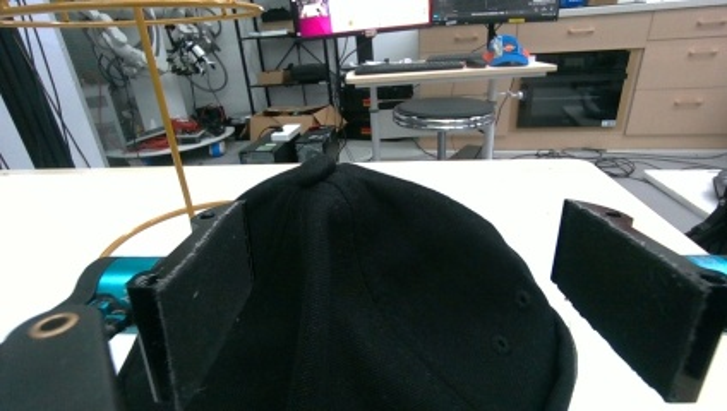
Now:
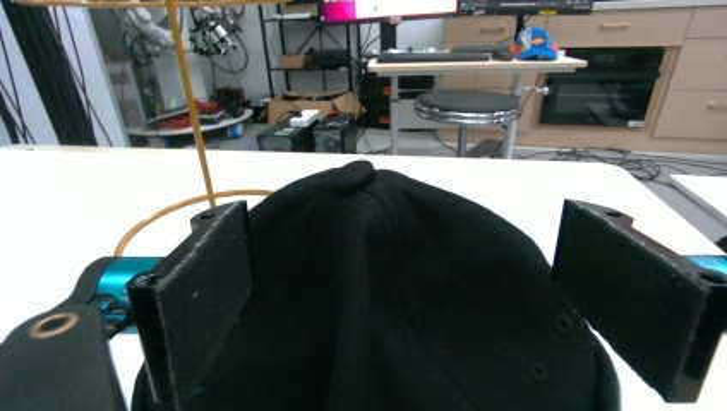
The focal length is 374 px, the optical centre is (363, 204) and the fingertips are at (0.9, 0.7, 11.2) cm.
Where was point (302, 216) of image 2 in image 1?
[271, 210]
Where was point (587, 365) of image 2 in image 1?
[546, 337]
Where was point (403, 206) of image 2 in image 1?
[362, 193]
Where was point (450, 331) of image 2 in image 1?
[415, 308]
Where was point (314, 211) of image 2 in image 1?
[281, 204]
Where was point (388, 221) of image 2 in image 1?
[347, 207]
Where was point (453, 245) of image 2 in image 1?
[416, 229]
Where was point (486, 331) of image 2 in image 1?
[450, 307]
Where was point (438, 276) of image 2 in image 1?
[402, 258]
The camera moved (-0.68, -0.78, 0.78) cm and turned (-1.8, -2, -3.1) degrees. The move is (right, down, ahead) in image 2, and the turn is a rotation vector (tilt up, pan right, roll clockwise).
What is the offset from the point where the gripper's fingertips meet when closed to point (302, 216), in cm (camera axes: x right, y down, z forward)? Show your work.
In image 1: (271, 210)
Lens distortion: small
With the camera's turn undone = (271, 210) rotated by (1.8, 2, 3.1) degrees = (285, 194)
Disparity in y = 194 - 216 = -22 px
Pixels from centre = 194 - 204 = -10 px
Depth = (focal length × move down - pixels from centre × move ahead) / disparity = (374 × (-0.78) - (-10) × 0.78) / (-22) = (-291.72 - (-7.8)) / (-22) = -283.92 / (-22) = 12.9 cm
Right of the camera = (x - centre x) × depth / focal length = (302 - 363) × 12.9 / 374 = -2.1 cm
Down from the camera = (y - centre y) × depth / focal length = (216 - 204) × 12.9 / 374 = 0.4 cm
Offset = (right, down, depth) - fingertips = (-2.1, 0.4, 12.9) - (0.9, 0.7, 11.2) = (-3.0, -0.3, 1.7) cm
Between the fingers? no
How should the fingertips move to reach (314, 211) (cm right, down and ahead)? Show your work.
In image 1: (281, 204)
Lens distortion: small
With the camera's turn undone = (281, 204) rotated by (1.8, 2, 3.1) degrees = (295, 188)
Disparity in y = 188 - 211 = -23 px
Pixels from centre = 188 - 204 = -16 px
Depth = (focal length × move down - pixels from centre × move ahead) / disparity = (374 × (-0.78) - (-16) × 0.78) / (-23) = (-291.72 - (-12.48)) / (-23) = -279.24 / (-23) = 12.1 cm
Right of the camera = (x - centre x) × depth / focal length = (314 - 363) × 12.1 / 374 = -1.6 cm
Down from the camera = (y - centre y) × depth / focal length = (211 - 204) × 12.1 / 374 = 0.2 cm
Offset = (right, down, depth) - fingertips = (-1.6, 0.2, 12.1) - (0.9, 0.7, 11.2) = (-2.5, -0.5, 0.9) cm
Between the fingers? maybe
